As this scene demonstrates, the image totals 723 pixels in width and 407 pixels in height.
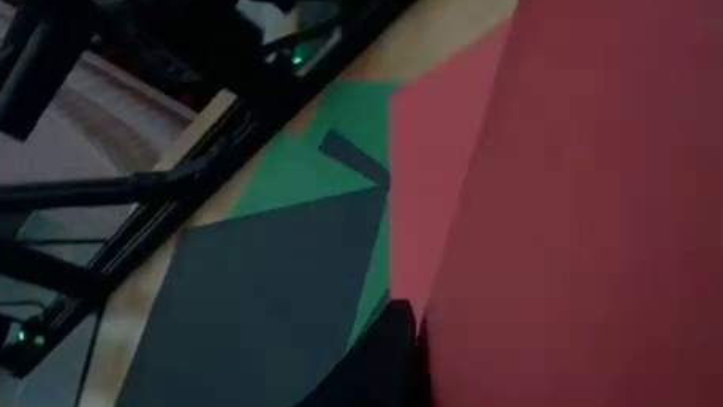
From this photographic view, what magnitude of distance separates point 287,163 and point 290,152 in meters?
0.01

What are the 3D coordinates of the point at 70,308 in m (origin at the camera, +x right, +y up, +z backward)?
(-0.379, -0.136, -0.660)

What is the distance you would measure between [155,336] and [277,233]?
18.1 centimetres

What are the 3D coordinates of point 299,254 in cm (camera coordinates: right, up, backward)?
(-4.1, -3.4, -33.8)

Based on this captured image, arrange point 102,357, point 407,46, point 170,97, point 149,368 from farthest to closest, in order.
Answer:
point 170,97 > point 102,357 > point 149,368 > point 407,46

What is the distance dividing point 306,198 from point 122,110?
1.84 metres

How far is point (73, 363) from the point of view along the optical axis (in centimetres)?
61.1

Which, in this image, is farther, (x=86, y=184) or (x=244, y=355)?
(x=86, y=184)

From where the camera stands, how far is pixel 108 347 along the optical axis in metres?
0.54

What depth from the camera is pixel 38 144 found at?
180.3 centimetres

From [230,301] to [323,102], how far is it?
0.17m

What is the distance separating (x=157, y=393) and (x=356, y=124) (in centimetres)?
26.7

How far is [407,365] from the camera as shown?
71mm

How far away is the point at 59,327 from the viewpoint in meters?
0.67

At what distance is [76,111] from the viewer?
6.152ft

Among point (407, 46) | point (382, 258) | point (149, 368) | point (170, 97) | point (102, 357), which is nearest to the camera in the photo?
point (382, 258)

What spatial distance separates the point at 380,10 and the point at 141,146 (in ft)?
5.93

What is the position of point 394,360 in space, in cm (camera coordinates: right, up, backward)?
(0.5, -2.2, -7.2)

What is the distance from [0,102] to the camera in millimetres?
838

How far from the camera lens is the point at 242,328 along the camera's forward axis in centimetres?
35.3

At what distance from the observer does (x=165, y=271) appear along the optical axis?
0.51m

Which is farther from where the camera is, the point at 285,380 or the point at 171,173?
the point at 171,173
